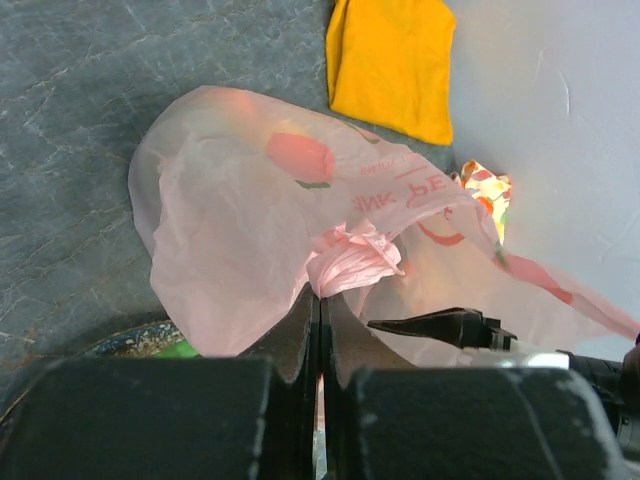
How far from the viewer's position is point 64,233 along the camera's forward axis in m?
0.290

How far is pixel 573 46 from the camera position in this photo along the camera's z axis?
1.734 ft

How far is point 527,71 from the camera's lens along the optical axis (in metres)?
0.577

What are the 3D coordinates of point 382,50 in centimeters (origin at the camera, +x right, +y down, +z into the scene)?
(7.3, -24.6, 50.3)

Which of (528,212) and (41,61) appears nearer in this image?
(41,61)

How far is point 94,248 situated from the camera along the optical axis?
11.93 inches

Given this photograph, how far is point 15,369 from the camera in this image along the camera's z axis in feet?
0.890

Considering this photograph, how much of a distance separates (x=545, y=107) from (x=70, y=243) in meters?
0.628

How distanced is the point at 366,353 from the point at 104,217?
293mm

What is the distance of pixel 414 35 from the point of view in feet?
1.798

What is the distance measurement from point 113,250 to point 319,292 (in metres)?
0.248

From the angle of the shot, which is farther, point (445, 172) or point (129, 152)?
point (445, 172)

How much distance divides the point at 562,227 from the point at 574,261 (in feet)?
0.205

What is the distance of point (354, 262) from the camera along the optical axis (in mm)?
137

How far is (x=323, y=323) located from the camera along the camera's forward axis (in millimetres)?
104

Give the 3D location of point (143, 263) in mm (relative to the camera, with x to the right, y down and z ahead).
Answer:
(-153, 19, 328)

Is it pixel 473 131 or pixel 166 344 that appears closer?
pixel 166 344

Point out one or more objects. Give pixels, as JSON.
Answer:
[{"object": "bag", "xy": [240, 220]}]
